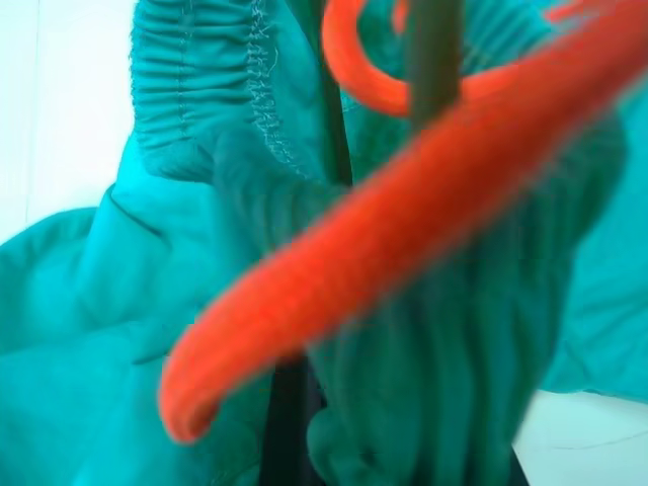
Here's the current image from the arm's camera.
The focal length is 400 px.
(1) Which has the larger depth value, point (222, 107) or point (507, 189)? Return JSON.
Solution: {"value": "point (222, 107)"}
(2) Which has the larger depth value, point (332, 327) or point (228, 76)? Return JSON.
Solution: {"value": "point (228, 76)"}
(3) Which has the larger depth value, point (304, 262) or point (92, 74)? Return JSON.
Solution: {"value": "point (92, 74)"}
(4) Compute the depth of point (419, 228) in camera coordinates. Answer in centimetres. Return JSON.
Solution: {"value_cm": 6.3}
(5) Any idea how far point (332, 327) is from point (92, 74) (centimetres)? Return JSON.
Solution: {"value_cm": 20.1}
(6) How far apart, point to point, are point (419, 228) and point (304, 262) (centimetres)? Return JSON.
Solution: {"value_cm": 2.0}
